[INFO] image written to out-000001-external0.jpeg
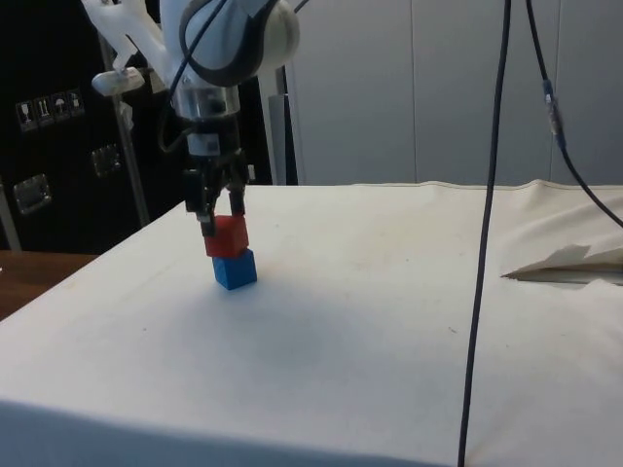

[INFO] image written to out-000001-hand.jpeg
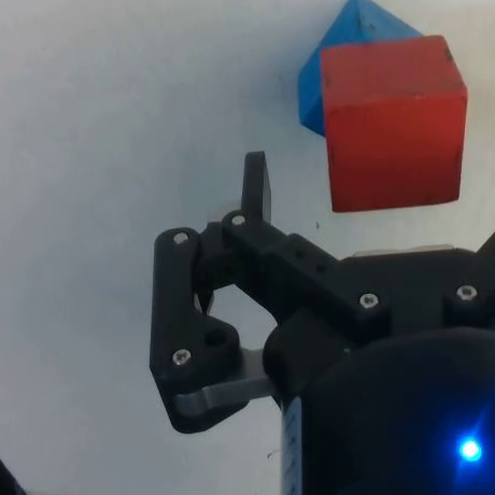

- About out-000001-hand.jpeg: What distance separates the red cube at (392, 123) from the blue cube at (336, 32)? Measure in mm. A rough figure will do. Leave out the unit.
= 90
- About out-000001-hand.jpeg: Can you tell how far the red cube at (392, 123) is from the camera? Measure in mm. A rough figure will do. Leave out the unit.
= 224
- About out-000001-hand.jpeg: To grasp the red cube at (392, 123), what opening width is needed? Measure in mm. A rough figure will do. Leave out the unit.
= 48
